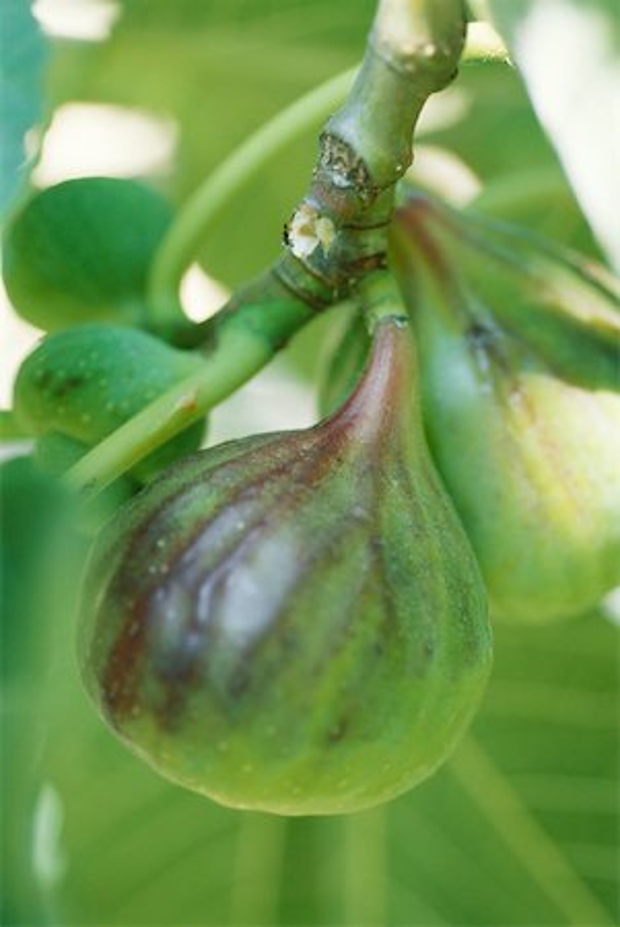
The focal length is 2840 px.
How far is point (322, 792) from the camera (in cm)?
35.6
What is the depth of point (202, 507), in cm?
35.9
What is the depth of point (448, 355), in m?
0.407
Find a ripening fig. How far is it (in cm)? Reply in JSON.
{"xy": [295, 610], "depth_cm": 35.0}
